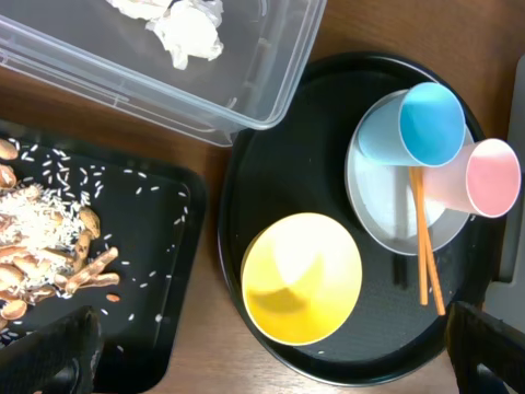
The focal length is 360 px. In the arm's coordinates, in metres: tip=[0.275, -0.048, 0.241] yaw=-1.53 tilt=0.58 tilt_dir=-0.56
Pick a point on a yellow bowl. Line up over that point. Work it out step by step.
Yellow bowl: pixel (301, 266)
Spot straight below the gripper: (181, 237)
Offset right in the image ≈ 0.122 m
Offset up in the image ≈ -0.033 m
Image right, in the arm's axes = (cos(yaw), sin(yaw)) = (cos(-1.53), sin(-1.53)) = (0.041, -0.999)
Image up, in the arm's axes = (-sin(yaw), cos(yaw)) = (0.999, 0.041)
Move = offset right × image right + offset up × image up = 0.122 × (0.041, -0.999) + (-0.033) × (0.999, 0.041) = (-0.028, -0.123) m
Goal = tip + move = (0.275, -0.048) + (-0.028, -0.123) = (0.247, -0.171) m
Length of the move = √((-0.028)² + (-0.123)²) = 0.126 m
Lined up already (within 0.02 m)? 0.126 ≥ 0.02, so no
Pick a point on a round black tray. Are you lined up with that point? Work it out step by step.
Round black tray: pixel (283, 181)
Spot straight below the gripper: (181, 237)
Offset right in the image ≈ 0.101 m
Offset up in the image ≈ 0.055 m
Image right, in the arm's axes = (cos(yaw), sin(yaw)) = (cos(-1.53), sin(-1.53)) = (0.041, -0.999)
Image up, in the arm's axes = (-sin(yaw), cos(yaw)) = (0.999, 0.041)
Move = offset right × image right + offset up × image up = 0.101 × (0.041, -0.999) + 0.055 × (0.999, 0.041) = (0.059, -0.099) m
Goal = tip + move = (0.275, -0.048) + (0.059, -0.099) = (0.334, -0.147) m
Length of the move = √(0.059² + (-0.099)²) = 0.115 m
Lined up (within 0.02 m)? 0.115 ≥ 0.02, so no
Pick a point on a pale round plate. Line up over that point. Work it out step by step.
Pale round plate: pixel (378, 190)
Spot straight below the gripper: (181, 237)
Offset right in the image ≈ 0.216 m
Offset up in the image ≈ 0.047 m
Image right, in the arm's axes = (cos(yaw), sin(yaw)) = (cos(-1.53), sin(-1.53)) = (0.041, -0.999)
Image up, in the arm's axes = (-sin(yaw), cos(yaw)) = (0.999, 0.041)
Move = offset right × image right + offset up × image up = 0.216 × (0.041, -0.999) + 0.047 × (0.999, 0.041) = (0.056, -0.214) m
Goal = tip + move = (0.275, -0.048) + (0.056, -0.214) = (0.331, -0.262) m
Length of the move = √(0.056² + (-0.214)²) = 0.221 m
Lined up already (within 0.02 m)? 0.221 ≥ 0.02, so no
